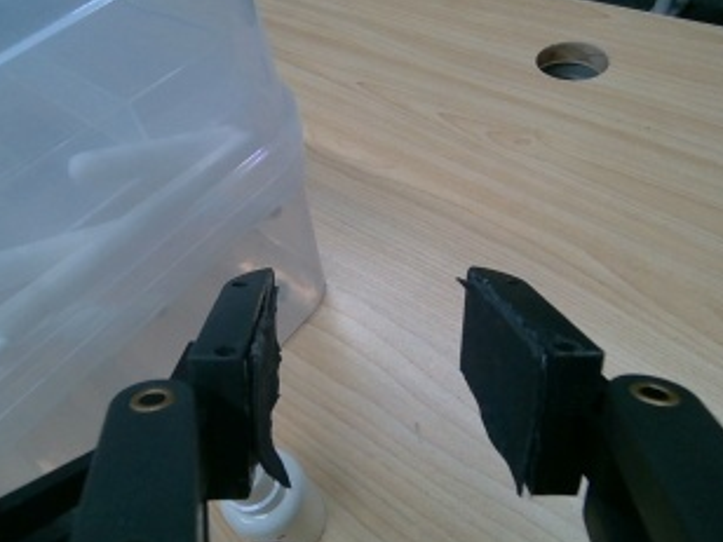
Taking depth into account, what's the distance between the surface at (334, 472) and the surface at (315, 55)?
About 0.338 m
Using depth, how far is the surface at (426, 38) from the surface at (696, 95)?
About 0.197 m
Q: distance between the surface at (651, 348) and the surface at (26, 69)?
About 0.265 m
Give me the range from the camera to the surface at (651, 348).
About 0.245 m
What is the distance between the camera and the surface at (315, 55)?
About 0.425 m
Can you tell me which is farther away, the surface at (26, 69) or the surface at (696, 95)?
The surface at (696, 95)
